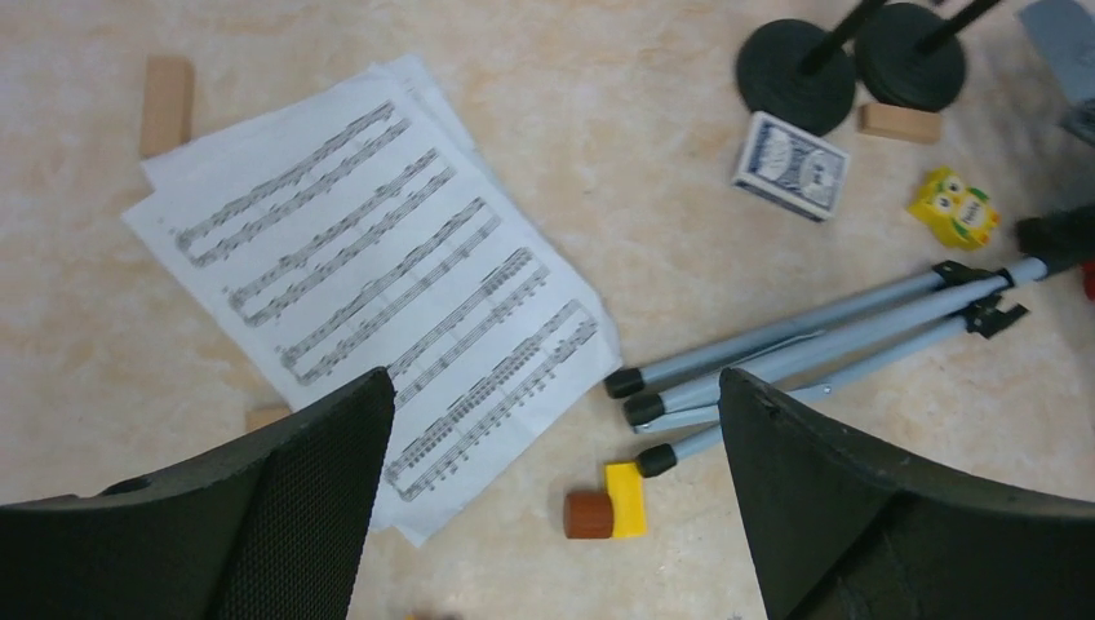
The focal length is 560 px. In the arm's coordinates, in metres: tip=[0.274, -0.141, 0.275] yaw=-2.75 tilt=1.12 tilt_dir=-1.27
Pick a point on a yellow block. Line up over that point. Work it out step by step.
Yellow block: pixel (621, 472)
Spot straight below the gripper: (489, 424)
Offset right in the picture ≈ 0.093 m
Offset up in the picture ≈ -0.032 m
Picture right, in the arm's axes = (cos(yaw), sin(yaw)) = (cos(-2.75), sin(-2.75)) = (-0.924, -0.382)
Picture up, in the arm's axes = (-sin(yaw), cos(yaw)) = (0.382, -0.924)
Move = offset right × picture right + offset up × picture up = 0.093 × (-0.924, -0.382) + (-0.032) × (0.382, -0.924) = (-0.098, -0.006) m
Goal = tip + move = (0.274, -0.141) + (-0.098, -0.006) = (0.176, -0.147) m
Distance to move = √((-0.098)² + (-0.006)²) = 0.098 m
Lined up before the move (within 0.02 m)? 0.098 ≥ 0.02, so no
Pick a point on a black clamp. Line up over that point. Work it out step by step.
Black clamp: pixel (991, 319)
Spot straight below the gripper: (489, 424)
Offset right in the picture ≈ 0.389 m
Offset up in the picture ≈ 0.084 m
Picture right, in the arm's axes = (cos(yaw), sin(yaw)) = (cos(-2.75), sin(-2.75)) = (-0.924, -0.382)
Picture up, in the arm's axes = (-sin(yaw), cos(yaw)) = (0.382, -0.924)
Move = offset right × picture right + offset up × picture up = 0.389 × (-0.924, -0.382) + 0.084 × (0.382, -0.924) = (-0.327, -0.226) m
Goal = tip + move = (0.274, -0.141) + (-0.327, -0.226) = (-0.053, -0.367) m
Distance to move = √((-0.327)² + (-0.226)²) = 0.397 m
Lined up before the move (within 0.02 m)? 0.397 ≥ 0.02, so no
